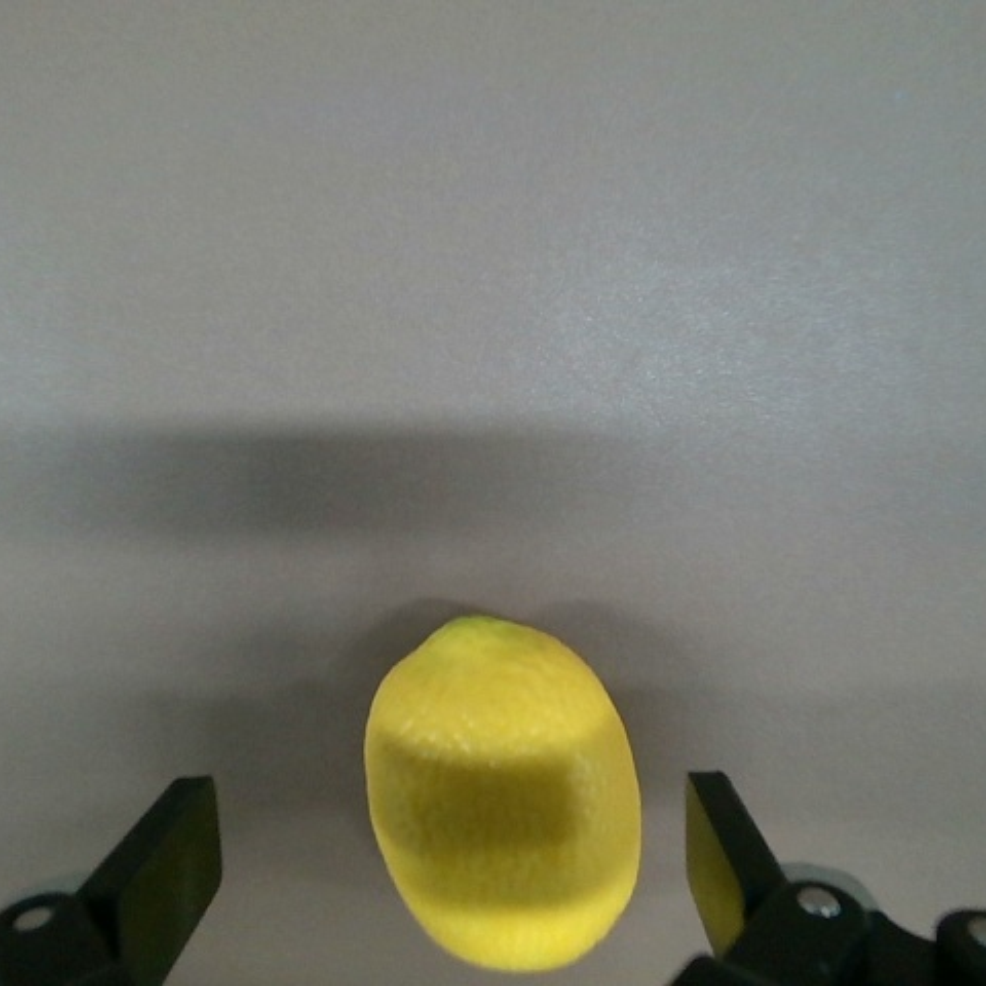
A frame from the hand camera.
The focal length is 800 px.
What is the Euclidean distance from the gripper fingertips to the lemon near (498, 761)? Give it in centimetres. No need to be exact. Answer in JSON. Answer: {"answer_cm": 1}
